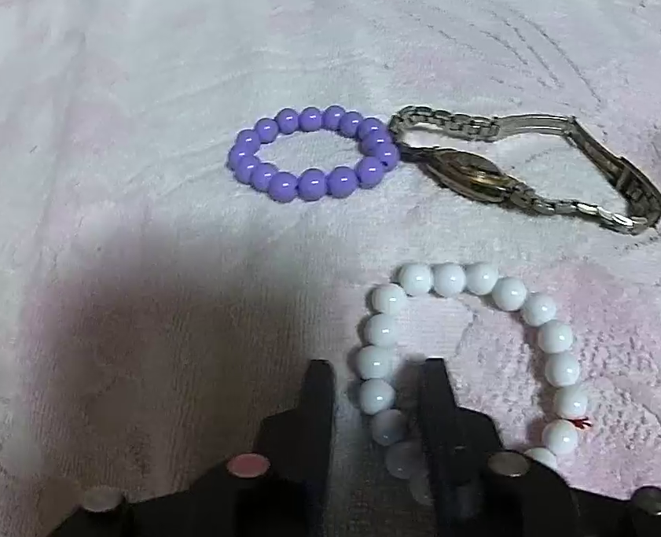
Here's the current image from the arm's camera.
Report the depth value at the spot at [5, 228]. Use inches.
7.0 inches.
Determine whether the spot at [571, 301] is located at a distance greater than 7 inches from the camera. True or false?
False.
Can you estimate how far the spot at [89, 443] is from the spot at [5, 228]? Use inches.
4.5 inches.
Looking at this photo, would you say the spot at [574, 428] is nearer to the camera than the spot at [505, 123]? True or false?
True.
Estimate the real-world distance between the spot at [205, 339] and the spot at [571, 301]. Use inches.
4.2 inches.
